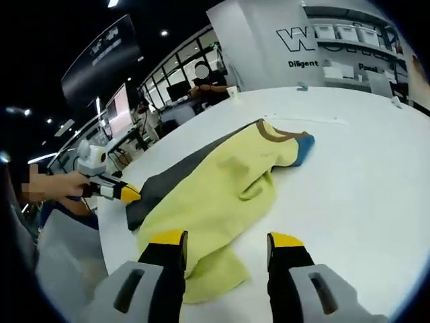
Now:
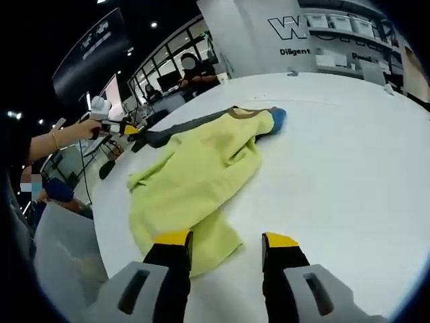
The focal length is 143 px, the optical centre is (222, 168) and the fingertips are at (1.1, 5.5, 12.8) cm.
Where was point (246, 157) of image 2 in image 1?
[260, 193]
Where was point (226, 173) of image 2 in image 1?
[239, 206]
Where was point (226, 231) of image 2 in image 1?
[234, 264]
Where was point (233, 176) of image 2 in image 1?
[246, 210]
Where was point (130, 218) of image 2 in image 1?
[138, 238]
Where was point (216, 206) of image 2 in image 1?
[226, 241]
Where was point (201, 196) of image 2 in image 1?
[210, 227]
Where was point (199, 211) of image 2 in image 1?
[209, 244]
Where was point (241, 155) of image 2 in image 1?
[255, 190]
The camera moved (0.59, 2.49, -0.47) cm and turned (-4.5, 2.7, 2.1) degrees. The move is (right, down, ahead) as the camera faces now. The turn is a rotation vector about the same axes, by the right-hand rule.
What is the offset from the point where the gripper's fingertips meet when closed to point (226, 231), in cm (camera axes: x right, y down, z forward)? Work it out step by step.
Same point in image 1: (234, 264)
Lens distortion: too large to triangulate
Estimated depth ≈ 14.2 cm
Right of the camera ≈ 0.5 cm
Down from the camera ≈ 6.7 cm
Offset = (right, down, depth) - fingertips = (0.5, 6.7, 14.2) - (1.1, 5.5, 12.8) = (-0.6, 1.2, 1.4) cm
Between the fingers? maybe
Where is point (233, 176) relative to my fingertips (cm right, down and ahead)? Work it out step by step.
Same point in image 1: (246, 210)
Lens distortion: too large to triangulate
Estimated depth ≈ 18.6 cm
Right of the camera = (x - centre x) * depth / focal length = (233 - 222) * 18.6 / 143 = 1.4 cm
Down from the camera = (y - centre y) * depth / focal length = (176 - 168) * 18.6 / 143 = 1.0 cm
Offset = (right, down, depth) - fingertips = (1.4, 1.0, 18.6) - (1.1, 5.5, 12.8) = (0.3, -4.5, 5.8) cm
Between the fingers? no
